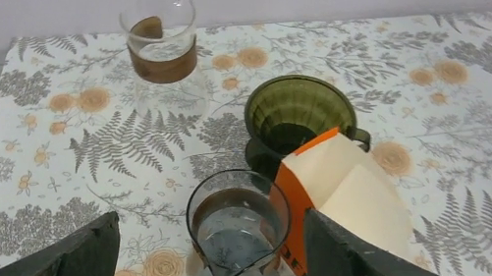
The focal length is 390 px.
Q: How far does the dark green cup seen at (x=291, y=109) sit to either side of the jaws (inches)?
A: Just about 3.3 in right.
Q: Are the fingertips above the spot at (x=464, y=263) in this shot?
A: Yes.
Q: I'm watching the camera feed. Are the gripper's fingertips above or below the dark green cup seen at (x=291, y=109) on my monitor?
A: The gripper's fingertips appear below the dark green cup seen at (x=291, y=109) in the photo.
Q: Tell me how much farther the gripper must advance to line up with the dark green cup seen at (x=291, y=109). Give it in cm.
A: Still 23.2 cm.
